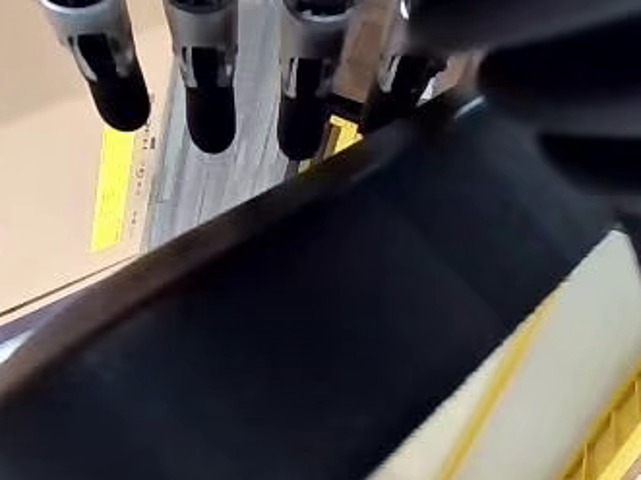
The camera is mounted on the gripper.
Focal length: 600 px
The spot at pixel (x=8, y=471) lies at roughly 83 millimeters from the camera.
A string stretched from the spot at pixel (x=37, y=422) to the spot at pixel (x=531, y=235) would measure 82 millimeters.
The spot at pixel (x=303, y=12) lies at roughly 152 millimeters from the camera.
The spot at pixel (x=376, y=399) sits 85 millimeters from the camera.
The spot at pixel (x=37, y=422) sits 83 millimeters from the camera.
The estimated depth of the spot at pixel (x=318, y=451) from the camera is 83 millimeters.
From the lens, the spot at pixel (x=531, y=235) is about 102 millimeters away.
